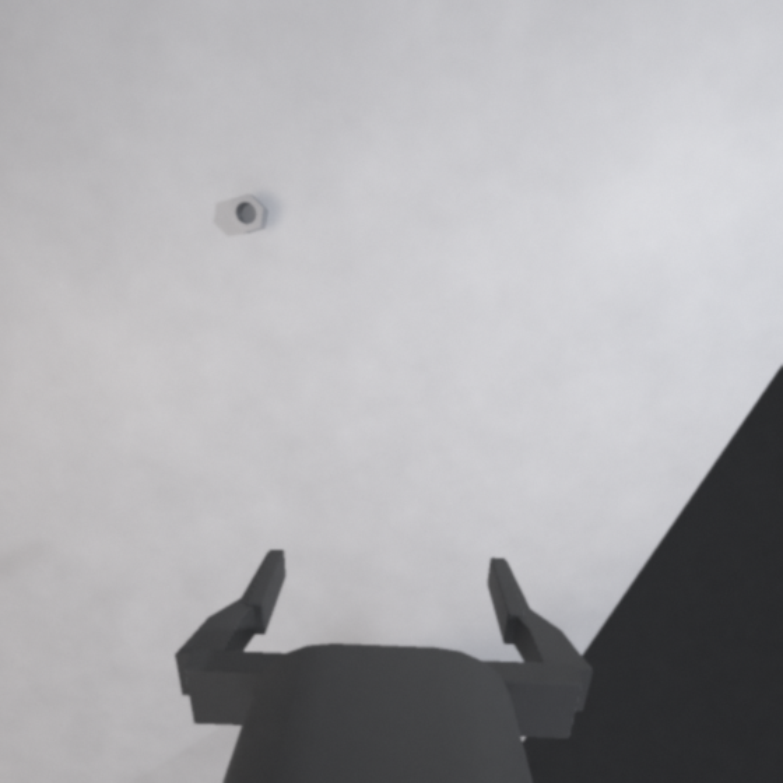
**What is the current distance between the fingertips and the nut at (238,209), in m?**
0.299 m.

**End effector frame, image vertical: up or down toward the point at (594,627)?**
Down.

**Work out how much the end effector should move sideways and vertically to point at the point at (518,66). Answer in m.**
0.093 m to the right, then 0.251 m up.

